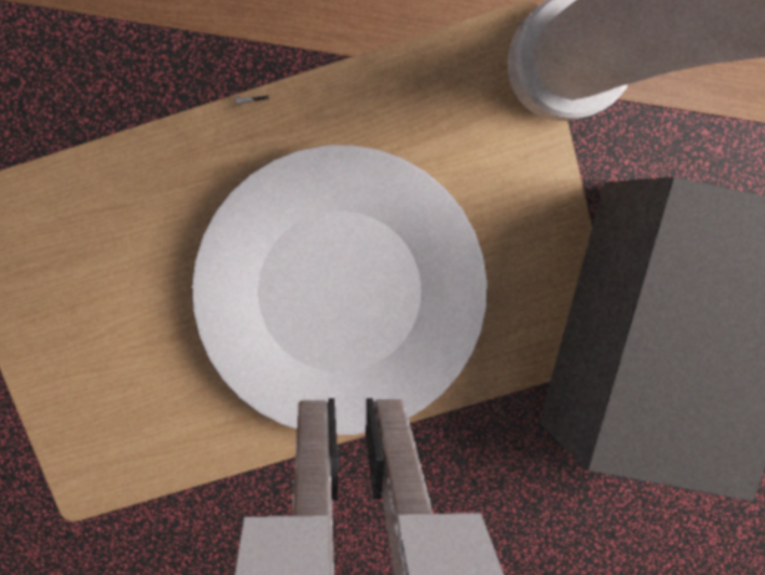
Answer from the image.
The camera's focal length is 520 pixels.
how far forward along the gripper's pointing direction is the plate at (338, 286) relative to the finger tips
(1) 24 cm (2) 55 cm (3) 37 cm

1

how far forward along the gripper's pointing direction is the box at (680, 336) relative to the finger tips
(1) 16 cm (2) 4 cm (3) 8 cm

1

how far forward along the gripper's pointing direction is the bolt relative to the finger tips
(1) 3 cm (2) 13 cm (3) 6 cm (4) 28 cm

4

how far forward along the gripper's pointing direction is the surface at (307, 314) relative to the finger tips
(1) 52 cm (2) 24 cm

2

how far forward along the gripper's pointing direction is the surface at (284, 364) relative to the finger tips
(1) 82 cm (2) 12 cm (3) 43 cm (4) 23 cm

4

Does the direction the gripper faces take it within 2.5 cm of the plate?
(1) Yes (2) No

2

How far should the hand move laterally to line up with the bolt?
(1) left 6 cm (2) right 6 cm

1

